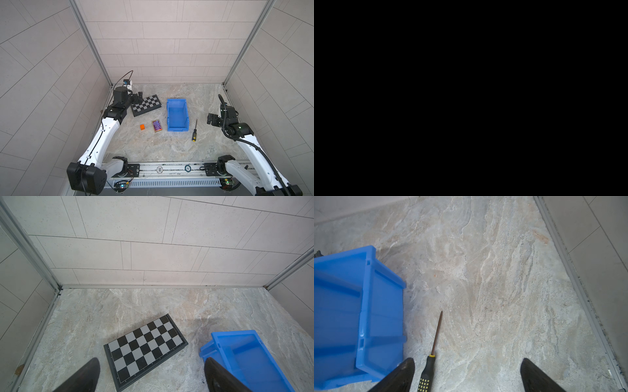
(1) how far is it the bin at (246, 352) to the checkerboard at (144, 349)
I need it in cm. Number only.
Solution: 33.5
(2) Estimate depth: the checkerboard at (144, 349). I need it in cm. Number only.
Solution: 34.2
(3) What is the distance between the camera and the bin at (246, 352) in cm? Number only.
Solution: 36.1
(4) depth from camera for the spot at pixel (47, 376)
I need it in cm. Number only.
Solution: 30.3
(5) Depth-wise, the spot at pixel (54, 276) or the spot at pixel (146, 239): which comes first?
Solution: spot at pixel (146, 239)
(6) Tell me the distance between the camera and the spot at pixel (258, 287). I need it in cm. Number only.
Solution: 66.4
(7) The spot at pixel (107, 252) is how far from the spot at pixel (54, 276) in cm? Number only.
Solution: 26.2
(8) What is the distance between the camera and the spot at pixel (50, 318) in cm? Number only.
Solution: 39.6
